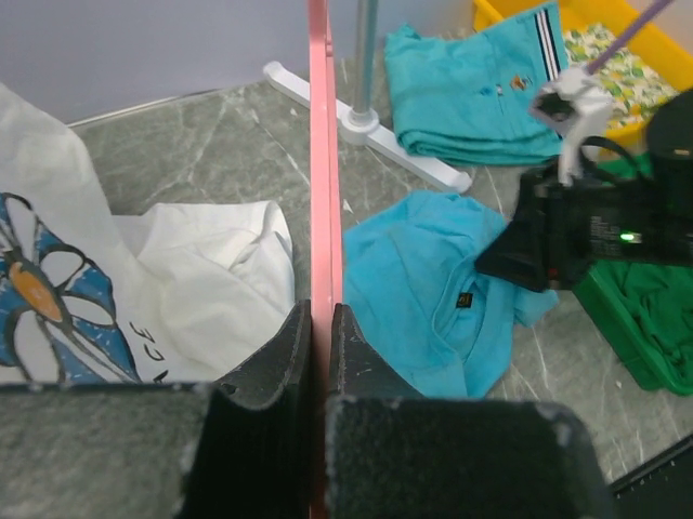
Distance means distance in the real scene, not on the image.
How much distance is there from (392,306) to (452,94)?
368 millimetres

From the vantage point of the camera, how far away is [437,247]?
46.3cm

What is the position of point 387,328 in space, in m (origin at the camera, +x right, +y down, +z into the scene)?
(0.044, 0.069, 0.445)

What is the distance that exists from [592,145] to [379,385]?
31.4cm

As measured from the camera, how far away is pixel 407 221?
0.500 m

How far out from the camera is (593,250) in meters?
0.312

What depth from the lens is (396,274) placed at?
0.470 metres

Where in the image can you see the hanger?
[321, 162]

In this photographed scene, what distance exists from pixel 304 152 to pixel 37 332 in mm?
439

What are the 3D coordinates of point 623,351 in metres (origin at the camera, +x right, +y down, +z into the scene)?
(0.312, 0.101, 0.471)

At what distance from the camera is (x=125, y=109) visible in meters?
0.649

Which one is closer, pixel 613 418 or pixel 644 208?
pixel 644 208

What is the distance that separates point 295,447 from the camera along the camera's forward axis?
62mm

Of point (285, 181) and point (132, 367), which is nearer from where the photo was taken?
point (132, 367)

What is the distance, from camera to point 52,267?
0.323 metres

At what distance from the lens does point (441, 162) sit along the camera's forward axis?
58.9 centimetres

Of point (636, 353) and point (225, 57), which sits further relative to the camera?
point (225, 57)

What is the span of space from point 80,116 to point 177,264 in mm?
390
